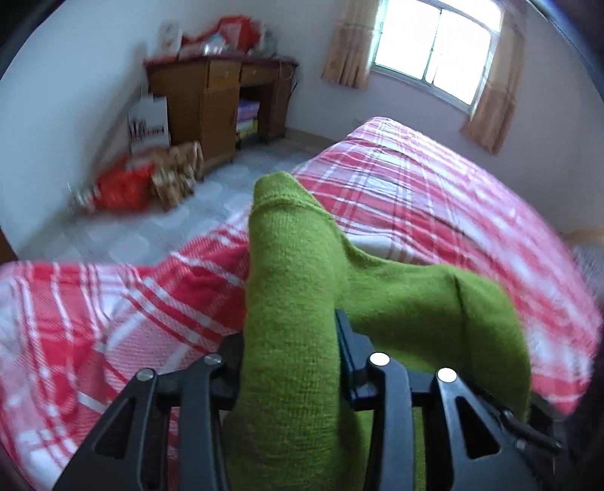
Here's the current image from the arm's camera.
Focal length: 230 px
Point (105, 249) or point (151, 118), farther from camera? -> Probably point (151, 118).
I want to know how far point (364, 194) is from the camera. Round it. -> I'd say 0.27 m.
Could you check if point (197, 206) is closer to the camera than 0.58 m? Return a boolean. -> false
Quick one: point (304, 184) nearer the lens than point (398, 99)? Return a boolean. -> true
